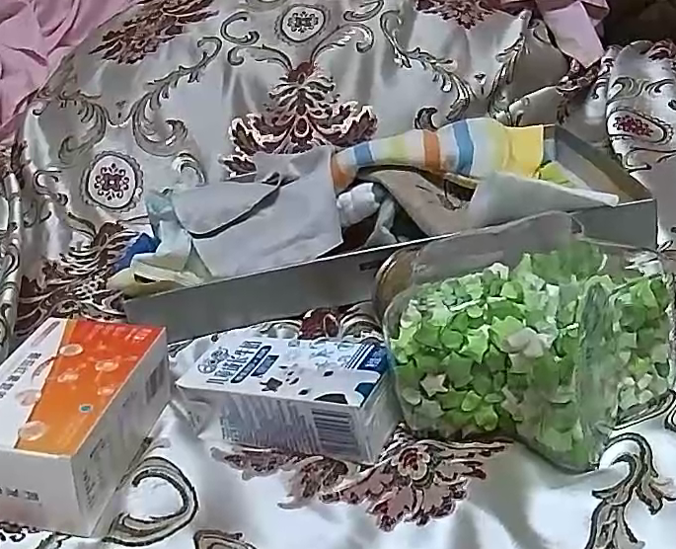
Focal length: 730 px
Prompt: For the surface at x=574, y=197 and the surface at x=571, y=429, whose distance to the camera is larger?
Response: The surface at x=574, y=197.

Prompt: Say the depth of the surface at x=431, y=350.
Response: Approx. 0.325 m.

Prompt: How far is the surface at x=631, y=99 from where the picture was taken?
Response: Approx. 0.666 m.

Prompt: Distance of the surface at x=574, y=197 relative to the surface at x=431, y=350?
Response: Approx. 0.155 m.

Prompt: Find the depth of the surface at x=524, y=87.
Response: Approx. 0.781 m.

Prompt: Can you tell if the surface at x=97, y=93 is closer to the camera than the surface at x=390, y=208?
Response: No.

